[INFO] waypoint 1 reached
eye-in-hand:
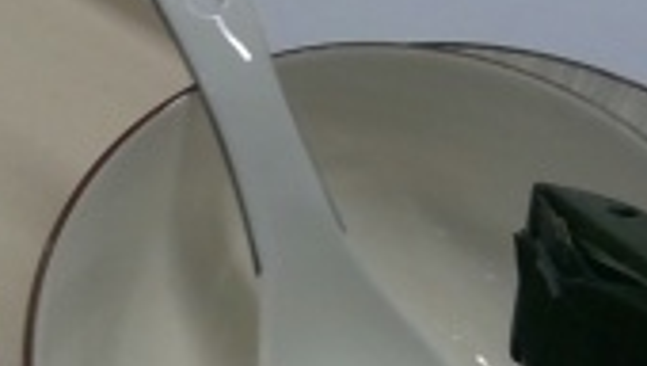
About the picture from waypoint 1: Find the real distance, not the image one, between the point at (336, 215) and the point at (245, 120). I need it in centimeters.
2.5
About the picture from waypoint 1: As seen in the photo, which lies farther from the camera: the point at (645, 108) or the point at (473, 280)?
point at (645, 108)
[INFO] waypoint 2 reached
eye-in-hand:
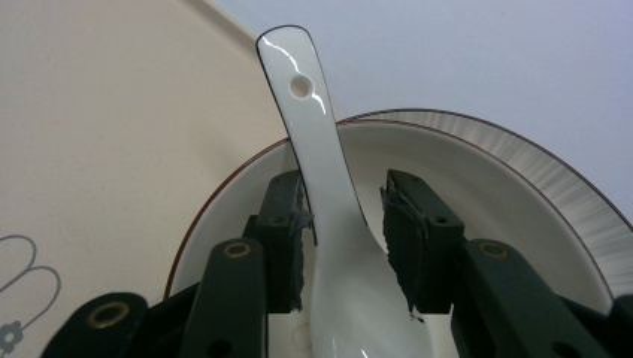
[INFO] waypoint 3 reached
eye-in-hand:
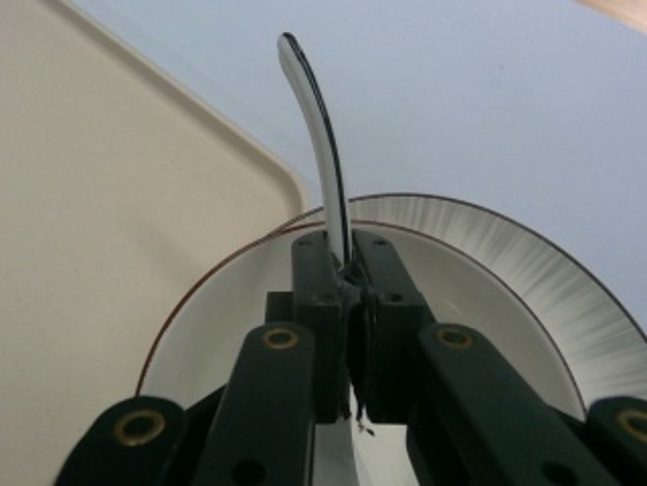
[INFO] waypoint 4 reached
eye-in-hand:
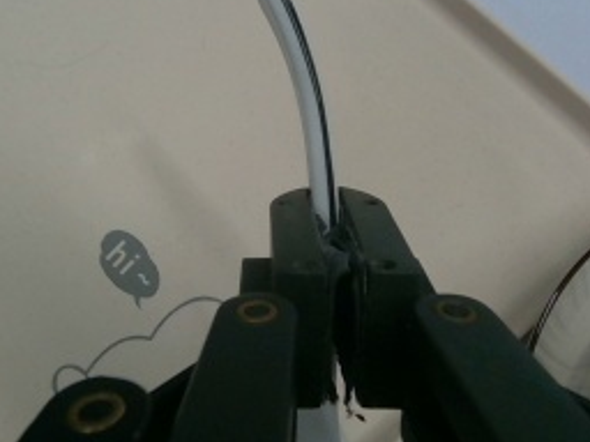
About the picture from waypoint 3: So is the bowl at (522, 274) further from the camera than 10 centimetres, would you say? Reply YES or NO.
YES
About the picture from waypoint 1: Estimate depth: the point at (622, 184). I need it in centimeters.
15.5
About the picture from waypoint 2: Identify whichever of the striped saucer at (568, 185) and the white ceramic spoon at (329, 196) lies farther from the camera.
striped saucer
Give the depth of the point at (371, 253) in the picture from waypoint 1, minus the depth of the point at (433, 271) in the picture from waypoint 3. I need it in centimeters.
4.4
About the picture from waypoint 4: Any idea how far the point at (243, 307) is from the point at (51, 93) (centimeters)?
19.6
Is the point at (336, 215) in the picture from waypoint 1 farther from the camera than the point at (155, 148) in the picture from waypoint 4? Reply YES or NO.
NO
